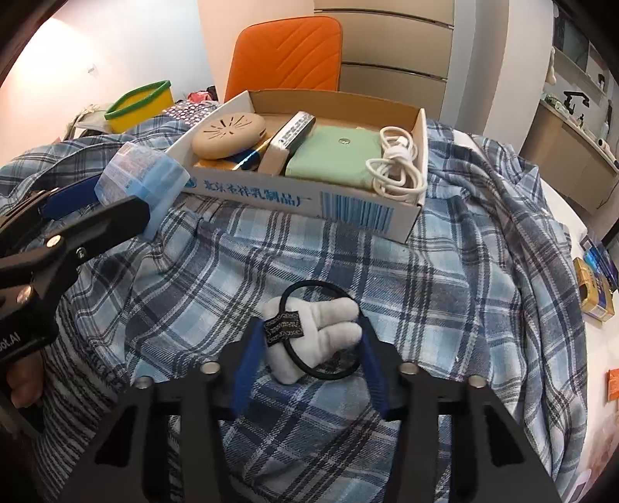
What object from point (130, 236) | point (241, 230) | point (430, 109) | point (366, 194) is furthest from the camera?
point (430, 109)

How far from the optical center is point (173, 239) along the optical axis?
0.526ft

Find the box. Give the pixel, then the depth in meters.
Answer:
[310,201], 0.163 meters

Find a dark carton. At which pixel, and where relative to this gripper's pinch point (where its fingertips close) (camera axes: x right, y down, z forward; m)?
(292, 134), offset (-0.015, -0.141, 0.046)

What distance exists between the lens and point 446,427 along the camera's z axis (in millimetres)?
91

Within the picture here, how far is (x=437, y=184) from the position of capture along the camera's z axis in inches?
7.72

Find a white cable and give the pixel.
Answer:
[399, 166]

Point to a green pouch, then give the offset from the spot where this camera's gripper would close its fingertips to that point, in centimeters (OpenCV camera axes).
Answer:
(331,155), offset (1.6, -12.0, 4.5)

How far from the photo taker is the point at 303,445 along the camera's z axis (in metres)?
0.092

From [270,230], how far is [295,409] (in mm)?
124

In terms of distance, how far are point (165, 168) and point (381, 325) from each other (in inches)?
5.63

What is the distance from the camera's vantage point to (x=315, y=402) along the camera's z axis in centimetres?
10.0

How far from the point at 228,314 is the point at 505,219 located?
23.3cm

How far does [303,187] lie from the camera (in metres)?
0.151

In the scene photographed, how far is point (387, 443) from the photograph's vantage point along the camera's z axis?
0.091m

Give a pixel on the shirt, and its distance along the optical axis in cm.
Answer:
[445, 294], 12.6 cm

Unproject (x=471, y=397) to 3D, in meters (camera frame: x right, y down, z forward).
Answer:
(0.053, 0.044, 0.054)

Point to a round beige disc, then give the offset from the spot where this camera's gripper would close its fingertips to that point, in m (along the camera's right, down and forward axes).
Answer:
(228, 134), offset (-0.080, -0.161, 0.071)

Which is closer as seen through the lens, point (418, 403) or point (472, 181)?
point (418, 403)

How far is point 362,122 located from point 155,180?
258mm

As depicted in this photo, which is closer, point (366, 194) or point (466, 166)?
point (366, 194)

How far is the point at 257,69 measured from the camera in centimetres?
47.6

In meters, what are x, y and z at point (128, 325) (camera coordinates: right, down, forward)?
(-0.124, 0.044, 0.124)
